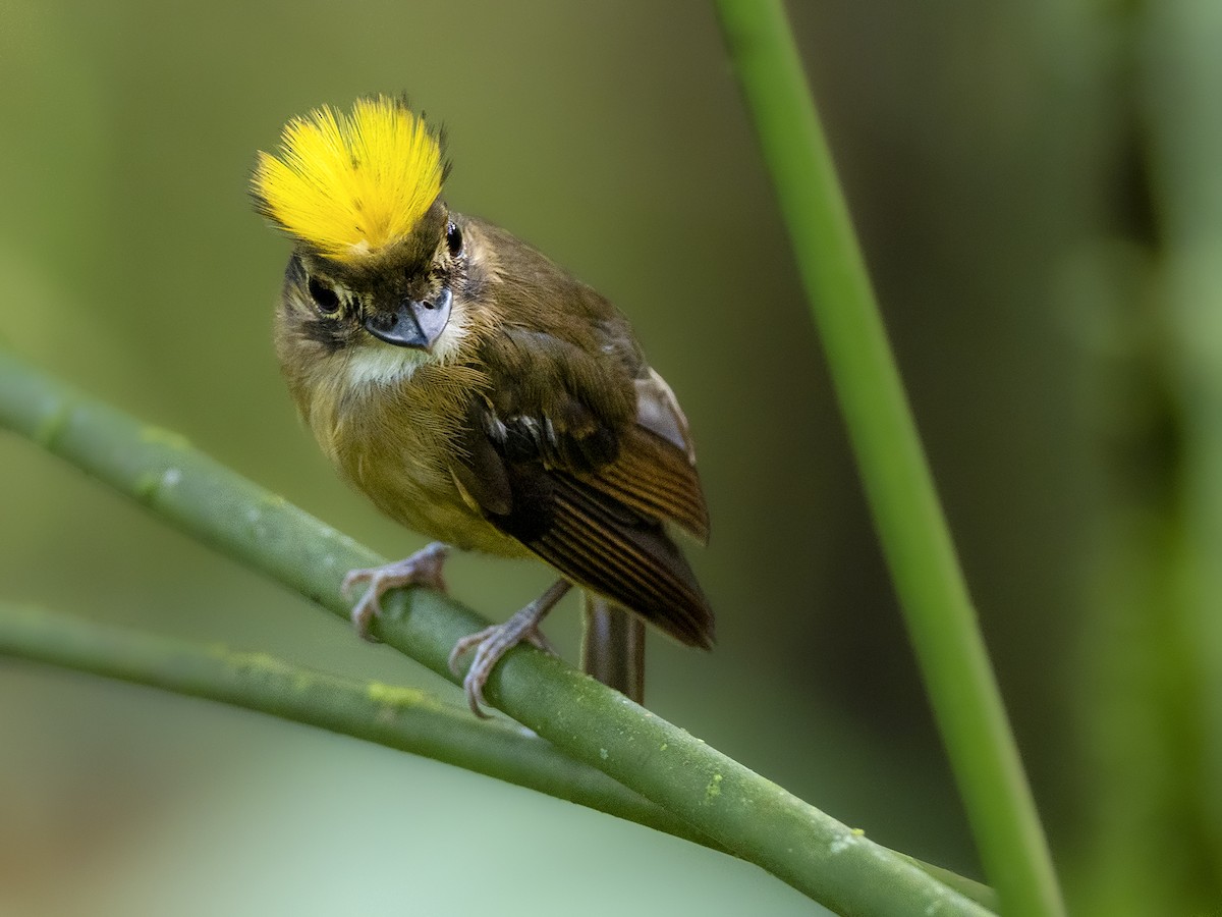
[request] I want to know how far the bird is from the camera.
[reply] About 26.1 centimetres
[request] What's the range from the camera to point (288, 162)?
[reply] About 22.1 centimetres
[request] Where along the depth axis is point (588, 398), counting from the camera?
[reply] About 26.9 centimetres
